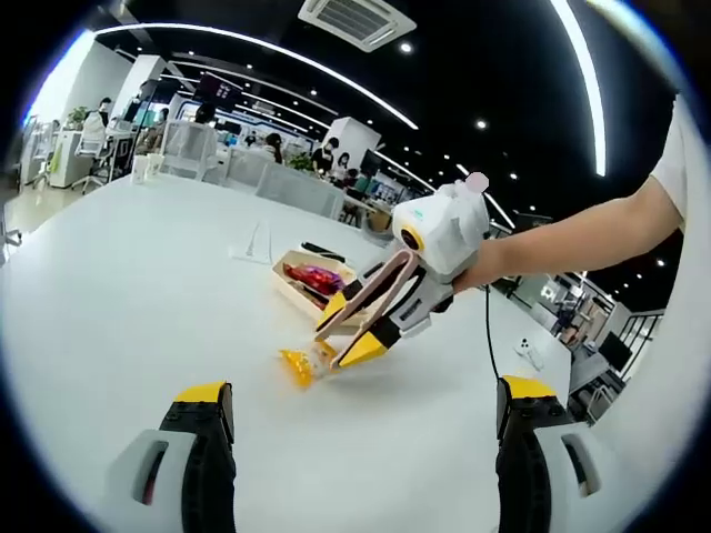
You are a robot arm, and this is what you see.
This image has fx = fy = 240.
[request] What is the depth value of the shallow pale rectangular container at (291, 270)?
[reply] 0.407 metres
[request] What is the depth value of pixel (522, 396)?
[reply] 0.073 metres
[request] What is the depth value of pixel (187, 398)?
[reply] 0.069 metres
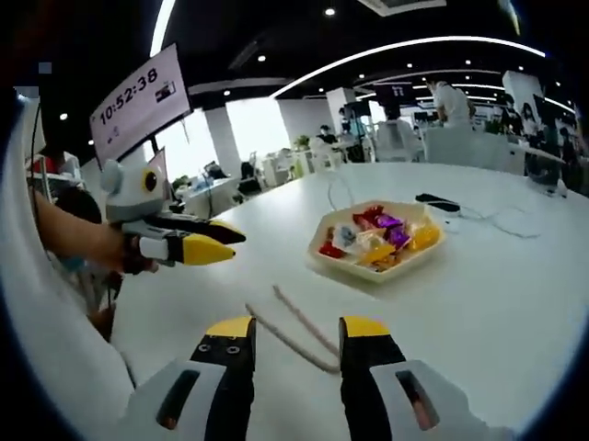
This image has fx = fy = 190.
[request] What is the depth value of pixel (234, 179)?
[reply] 2.203 metres
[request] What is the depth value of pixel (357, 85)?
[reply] 4.904 metres
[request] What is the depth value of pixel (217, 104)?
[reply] 4.051 metres
